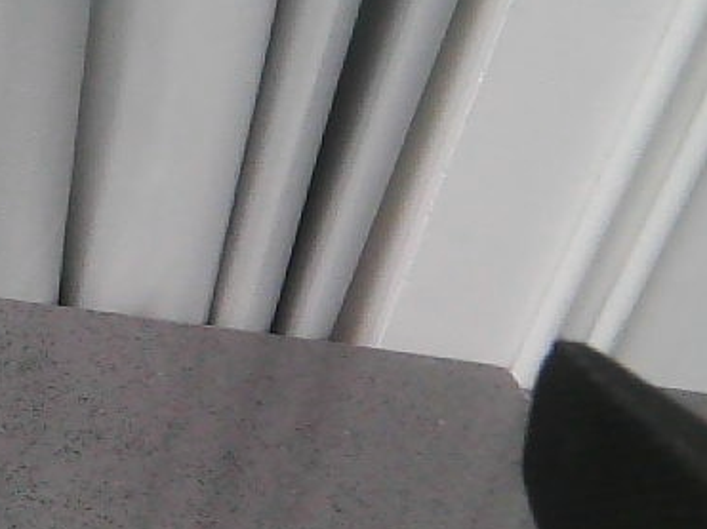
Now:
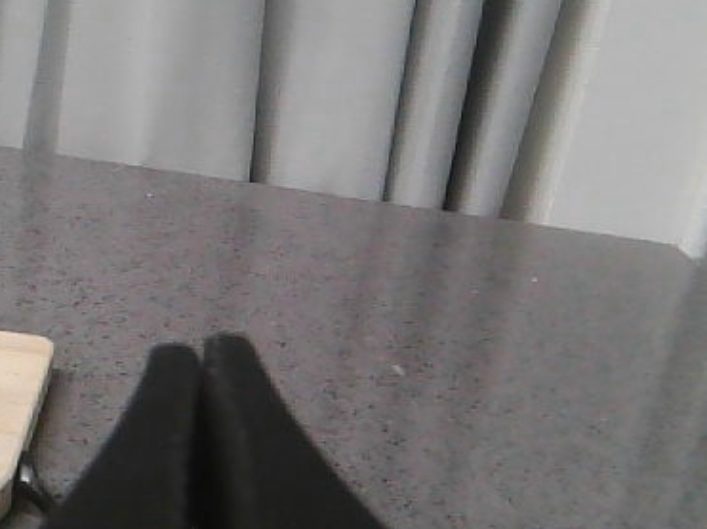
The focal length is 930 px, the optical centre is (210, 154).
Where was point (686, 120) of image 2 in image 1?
[531, 246]
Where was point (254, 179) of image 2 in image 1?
[63, 298]
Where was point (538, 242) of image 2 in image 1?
[370, 381]
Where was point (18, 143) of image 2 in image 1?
out of view
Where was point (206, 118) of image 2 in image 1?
[6, 235]
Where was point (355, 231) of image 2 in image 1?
[171, 386]
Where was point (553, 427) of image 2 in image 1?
out of view
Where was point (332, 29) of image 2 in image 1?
[157, 138]
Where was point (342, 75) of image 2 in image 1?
[167, 188]
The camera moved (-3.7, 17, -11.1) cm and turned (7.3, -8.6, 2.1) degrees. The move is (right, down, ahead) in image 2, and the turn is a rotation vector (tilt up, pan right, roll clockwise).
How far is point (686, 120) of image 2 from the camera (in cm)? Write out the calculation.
In image 1: (531, 246)
Lens distortion: small
Without the rotation = (531, 246) rotated by (-7.3, 8.6, -2.1) degrees = (712, 363)
Disparity in y = 363 - 120 = 243 px
Pixels from centre = 363 - 154 = 209 px
Depth = (focal length * move down - pixels from centre * move ahead) / disparity = (930 * 17 - 209 * (-11.1)) / 243 = (15810 - (-2319.9)) / 243 = 18129.9 / 243 = 74.6 cm
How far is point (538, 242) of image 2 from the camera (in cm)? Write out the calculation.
In image 1: (370, 381)
Lens distortion: small
Without the rotation = (370, 381) rotated by (-7.3, 8.6, -2.1) degrees = (540, 514)
Disparity in y = 514 - 242 = 272 px
Pixels from centre = 514 - 154 = 360 px
Depth = (focal length * move down - pixels from centre * move ahead) / disparity = (930 * 17 - 360 * (-11.1)) / 272 = (15810 - (-3996)) / 272 = 19806 / 272 = 72.8 cm
